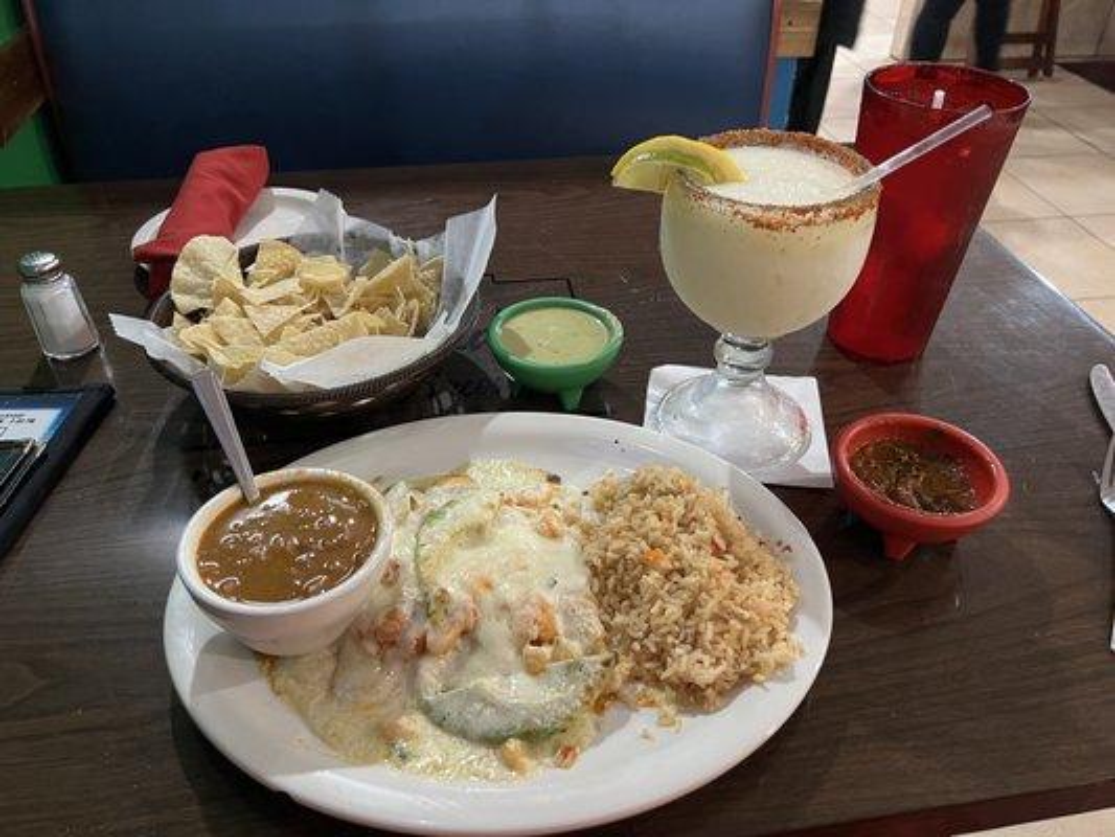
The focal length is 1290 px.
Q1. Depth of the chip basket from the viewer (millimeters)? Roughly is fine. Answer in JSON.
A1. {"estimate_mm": 756}

